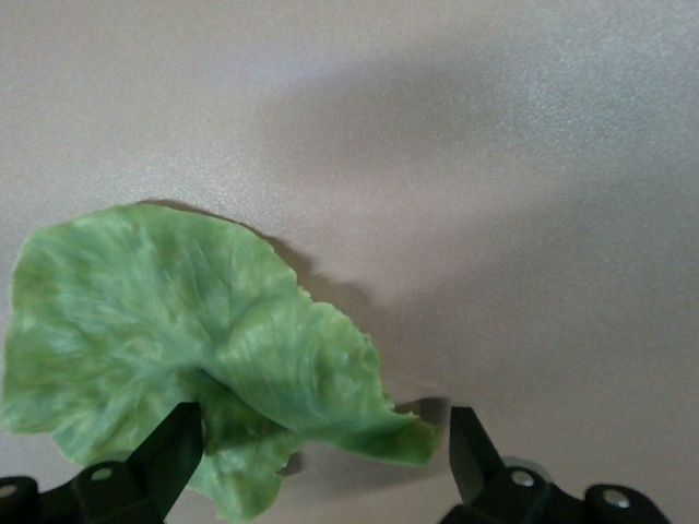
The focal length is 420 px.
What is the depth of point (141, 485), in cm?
11.1
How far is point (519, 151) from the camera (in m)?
0.133
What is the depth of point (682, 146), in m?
0.131
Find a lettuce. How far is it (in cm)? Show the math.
Location: (187, 360)
Edges: (10, 289), (434, 447)
Span in the image = sqrt((434 - 10)^2 + (447 - 289)^2) = 452 px
Real span: about 14.9 cm
Depth = focal length * real span / span in the image = 420 * 14.9 / 452 = 13.8 cm
